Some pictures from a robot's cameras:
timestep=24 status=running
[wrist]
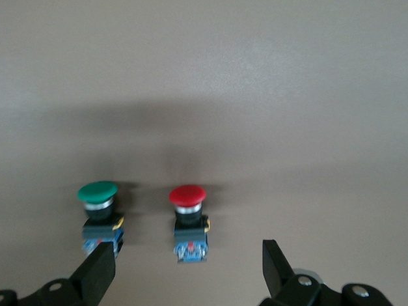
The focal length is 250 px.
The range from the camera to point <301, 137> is 27.6 centimeters.
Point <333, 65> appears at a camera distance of 25.9 centimeters.
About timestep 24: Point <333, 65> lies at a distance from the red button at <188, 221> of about 22.2 centimeters.
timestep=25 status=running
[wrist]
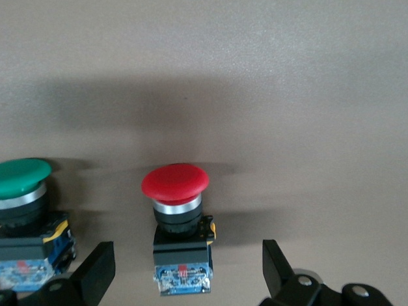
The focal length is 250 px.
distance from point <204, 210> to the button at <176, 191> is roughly 4.2 centimeters
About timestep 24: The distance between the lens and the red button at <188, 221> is 26.6 centimeters.
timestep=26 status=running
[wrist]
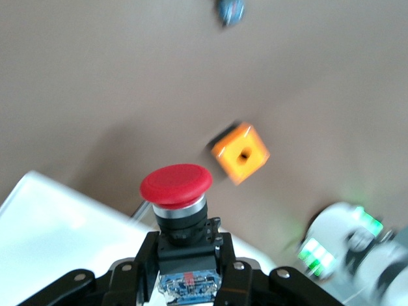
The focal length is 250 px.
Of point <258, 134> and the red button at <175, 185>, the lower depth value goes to the red button at <175, 185>.
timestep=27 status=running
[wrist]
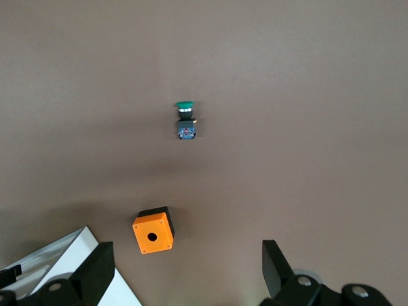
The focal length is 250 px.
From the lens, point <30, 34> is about 52.1 centimeters away.
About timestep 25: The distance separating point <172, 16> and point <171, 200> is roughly 10.4 centimeters.
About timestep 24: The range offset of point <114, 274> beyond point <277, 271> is 3.1 centimeters.
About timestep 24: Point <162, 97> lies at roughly 26.3 centimeters from the camera.
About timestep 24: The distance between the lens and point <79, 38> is 24.8 centimeters.
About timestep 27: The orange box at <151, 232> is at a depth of 56.5 centimeters.
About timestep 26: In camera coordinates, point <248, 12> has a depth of 44.5 centimeters.
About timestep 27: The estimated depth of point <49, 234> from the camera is 64.4 centimeters.
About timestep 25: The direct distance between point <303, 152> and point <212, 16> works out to 10.1 centimeters.
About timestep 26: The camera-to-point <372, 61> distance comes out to 55.2 centimeters.
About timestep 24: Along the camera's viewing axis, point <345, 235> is 30.5 centimeters out.
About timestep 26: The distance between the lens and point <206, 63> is 45.2 centimeters.
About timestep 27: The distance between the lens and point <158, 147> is 57.9 centimeters.
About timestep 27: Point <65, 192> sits 61.3 centimeters from the camera.
